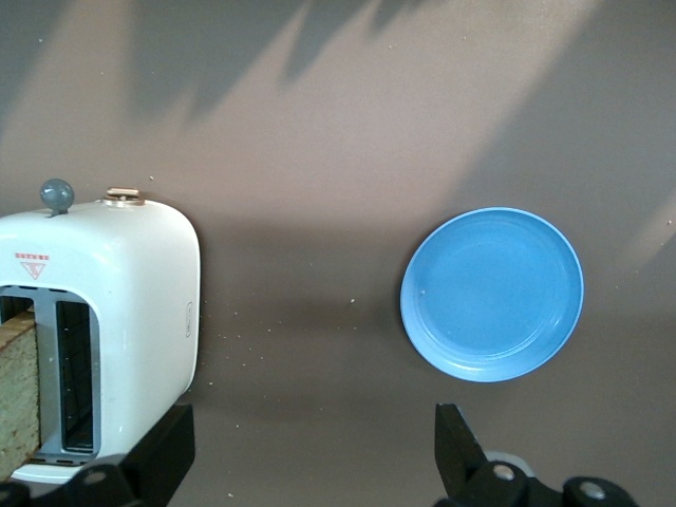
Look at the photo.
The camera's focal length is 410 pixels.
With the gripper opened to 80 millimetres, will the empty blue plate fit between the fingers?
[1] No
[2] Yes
1
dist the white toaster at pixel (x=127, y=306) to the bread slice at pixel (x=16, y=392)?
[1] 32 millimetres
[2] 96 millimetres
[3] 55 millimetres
2
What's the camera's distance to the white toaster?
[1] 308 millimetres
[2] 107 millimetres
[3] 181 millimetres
1
